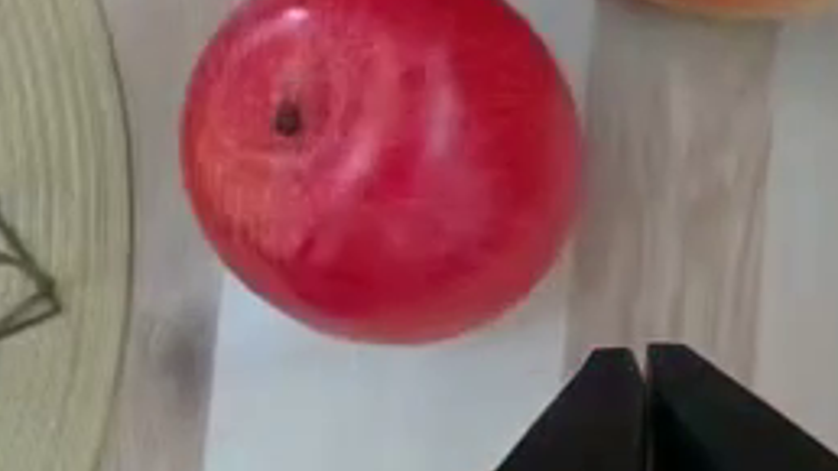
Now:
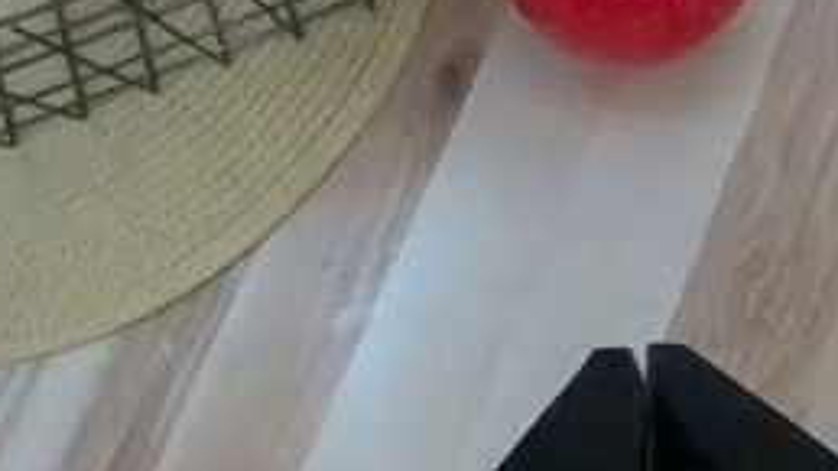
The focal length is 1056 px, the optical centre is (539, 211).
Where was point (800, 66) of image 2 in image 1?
[611, 222]
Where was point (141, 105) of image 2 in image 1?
out of view
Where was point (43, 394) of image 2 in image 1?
out of view
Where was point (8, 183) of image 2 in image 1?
out of view
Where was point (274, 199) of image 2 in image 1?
out of view
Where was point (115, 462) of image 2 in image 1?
out of view
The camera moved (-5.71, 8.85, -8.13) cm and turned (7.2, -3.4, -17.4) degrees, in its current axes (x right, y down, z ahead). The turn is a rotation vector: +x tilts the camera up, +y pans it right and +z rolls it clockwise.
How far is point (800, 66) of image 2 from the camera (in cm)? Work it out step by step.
In image 1: (611, 222)
Lens distortion: small
Without the rotation = (611, 222) rotated by (-7.2, 3.4, 17.4) degrees = (648, 385)
Shift in y = 385 - 66 = 319 px
Pixels from centre = 385 - 211 = 174 px
Depth = (focal length * move down - pixels from centre * move ahead) / shift = (1056 * 8.85 - 174 * (-8.13)) / 319 = (9345.6 - (-1414.62)) / 319 = 10760.22 / 319 = 33.7 cm
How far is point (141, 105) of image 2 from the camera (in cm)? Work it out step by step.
In image 1: out of view, so can't triangulate
Depth ~ 35.1 cm
